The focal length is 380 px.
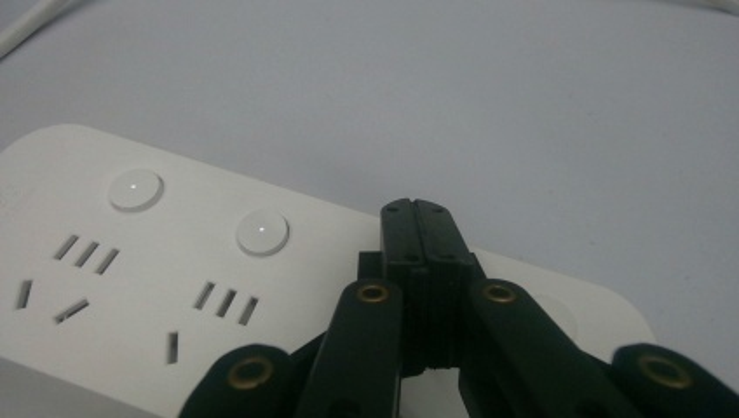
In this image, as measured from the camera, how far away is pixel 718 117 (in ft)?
0.661

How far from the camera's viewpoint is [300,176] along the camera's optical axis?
6.34 inches

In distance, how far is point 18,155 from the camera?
0.118 m

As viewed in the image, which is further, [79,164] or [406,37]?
[406,37]

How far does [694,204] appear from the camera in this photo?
17.0 cm

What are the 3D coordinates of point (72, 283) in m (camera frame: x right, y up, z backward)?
(-0.080, -0.020, -0.101)

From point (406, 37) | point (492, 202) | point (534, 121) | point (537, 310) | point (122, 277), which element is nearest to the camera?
point (537, 310)

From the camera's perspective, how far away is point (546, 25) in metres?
0.232

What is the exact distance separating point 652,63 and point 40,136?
298mm

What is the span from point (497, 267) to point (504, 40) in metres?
0.165

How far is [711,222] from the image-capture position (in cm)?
16.5

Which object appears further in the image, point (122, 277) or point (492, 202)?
point (492, 202)

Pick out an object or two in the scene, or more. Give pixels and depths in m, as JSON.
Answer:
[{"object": "round switch button", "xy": [262, 232], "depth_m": 0.110}]

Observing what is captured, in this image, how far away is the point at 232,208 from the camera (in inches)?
4.52

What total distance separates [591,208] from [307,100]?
139mm

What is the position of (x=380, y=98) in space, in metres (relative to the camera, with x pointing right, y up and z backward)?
(0.006, 0.055, -0.189)

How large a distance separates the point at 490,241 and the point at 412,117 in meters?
0.071

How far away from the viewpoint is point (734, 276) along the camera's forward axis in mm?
152
